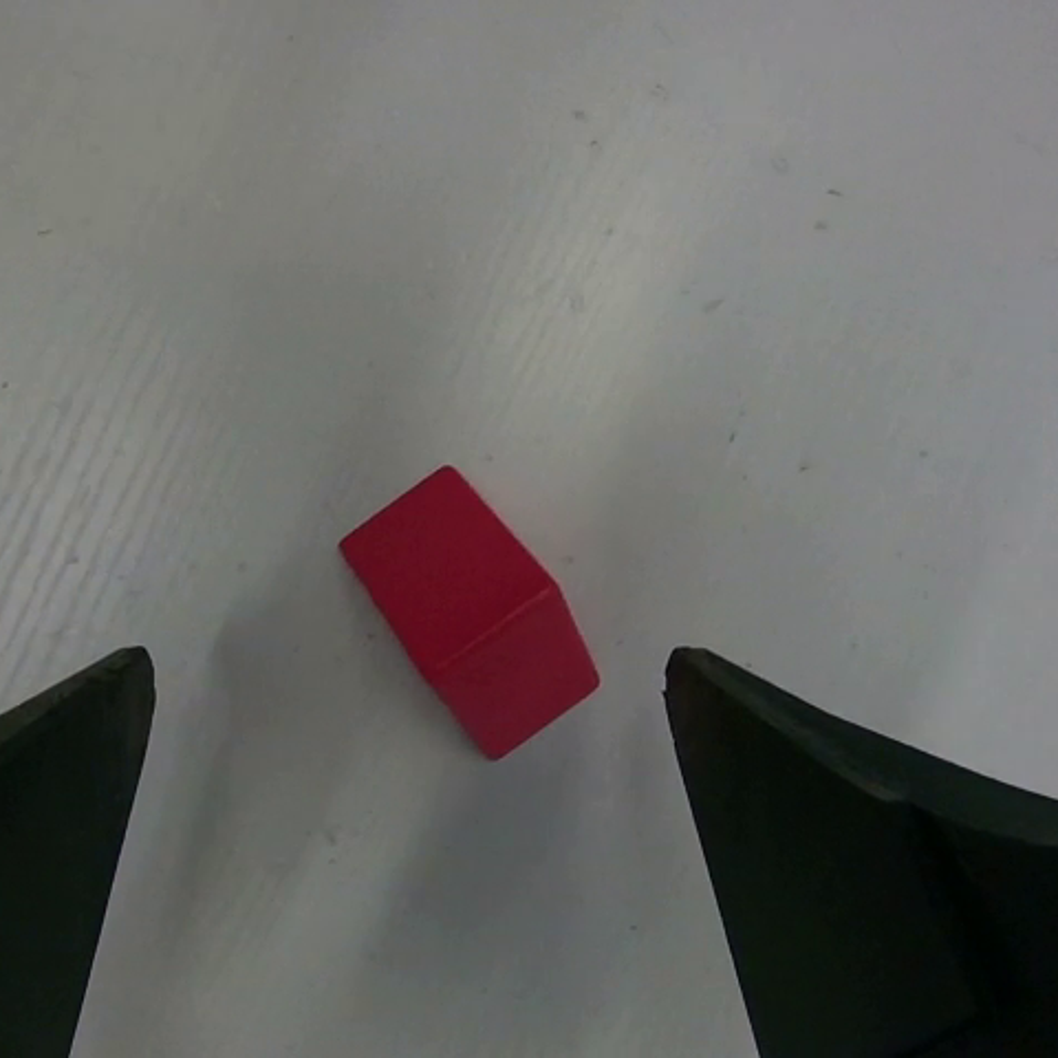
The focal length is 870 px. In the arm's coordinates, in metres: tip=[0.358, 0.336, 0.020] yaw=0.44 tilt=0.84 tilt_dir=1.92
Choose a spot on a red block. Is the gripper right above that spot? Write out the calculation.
Red block: at (472, 611)
Where the gripper would land: (411, 637)
Offset right in the picture ≈ 0.011 m
Offset up in the picture ≈ 0.005 m
Picture right, in the arm's axes = (cos(yaw), sin(yaw)) = (cos(0.44), sin(0.44)) = (0.905, 0.426)
Picture up, in the arm's axes = (-sin(yaw), cos(yaw)) = (-0.426, 0.905)
Move = offset right · picture right + offset up · picture up = 0.011 · (0.905, 0.426) + 0.005 · (-0.426, 0.905) = (0.008, 0.009) m
Goal = tip + move = (0.358, 0.336) + (0.008, 0.009) = (0.366, 0.345) m
Length of the move = √(0.008² + 0.009²) = 0.012 m
Lined up (within 0.02 m)? 0.012 < 0.02, so yes
